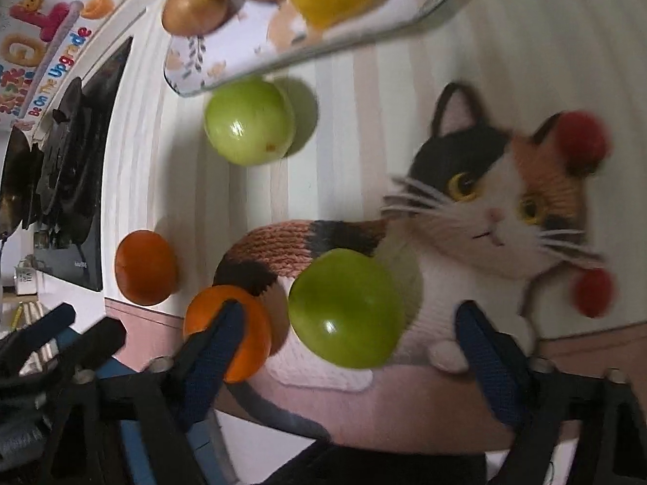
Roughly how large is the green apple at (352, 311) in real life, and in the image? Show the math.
Real size ≈ 5.6 cm
Opposite edges: (292, 284), (401, 333)
Size in pixels = √((401 − 292)² + (333 − 284)²) = 120 px
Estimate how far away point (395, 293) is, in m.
0.139
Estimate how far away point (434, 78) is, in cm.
16.3
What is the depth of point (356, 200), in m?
0.177
